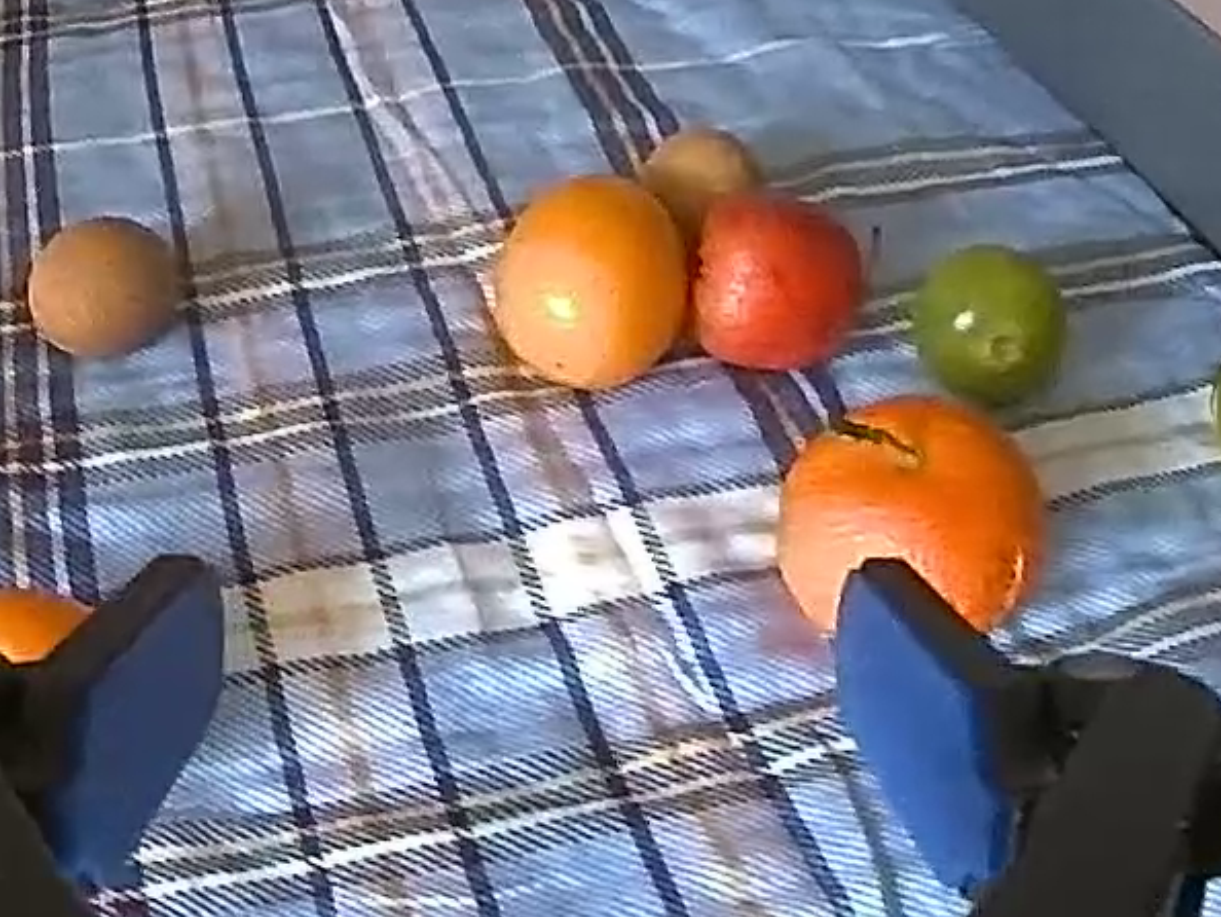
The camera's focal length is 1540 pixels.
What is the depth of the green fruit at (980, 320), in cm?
26.1
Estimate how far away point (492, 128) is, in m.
0.315
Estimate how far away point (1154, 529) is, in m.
0.234
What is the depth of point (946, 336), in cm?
24.9
